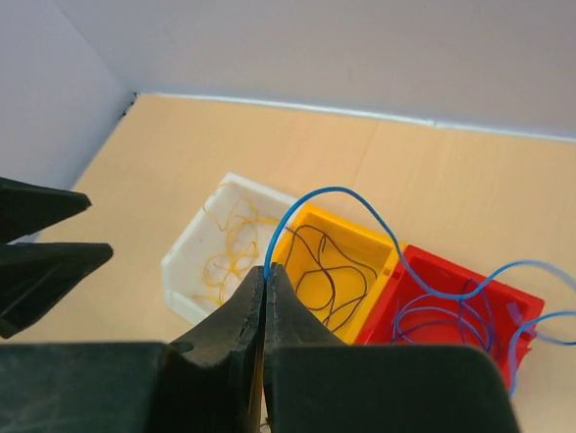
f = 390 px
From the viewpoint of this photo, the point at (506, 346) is 35.0cm away.
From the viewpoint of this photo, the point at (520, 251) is 42.2cm away.
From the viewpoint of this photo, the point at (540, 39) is 38.0cm away.
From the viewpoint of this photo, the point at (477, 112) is 48.9cm away.
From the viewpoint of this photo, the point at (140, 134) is 73.7cm away.
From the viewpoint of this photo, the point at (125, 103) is 81.3cm away.
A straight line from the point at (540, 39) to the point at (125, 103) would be 73.4cm long.
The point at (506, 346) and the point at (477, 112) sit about 28.8cm from each other.
